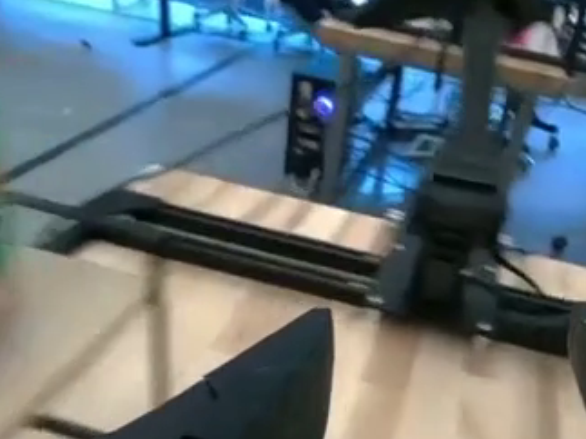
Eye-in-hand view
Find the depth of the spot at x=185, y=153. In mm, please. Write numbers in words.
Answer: Two thousand eight hundred sixty-six millimetres.
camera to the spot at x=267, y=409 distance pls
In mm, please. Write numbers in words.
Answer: Seventy-two millimetres.
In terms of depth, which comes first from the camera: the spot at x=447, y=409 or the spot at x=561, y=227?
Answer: The spot at x=447, y=409.
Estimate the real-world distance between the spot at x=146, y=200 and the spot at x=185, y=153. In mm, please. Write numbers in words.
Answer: Two thousand two hundred eighteen millimetres.
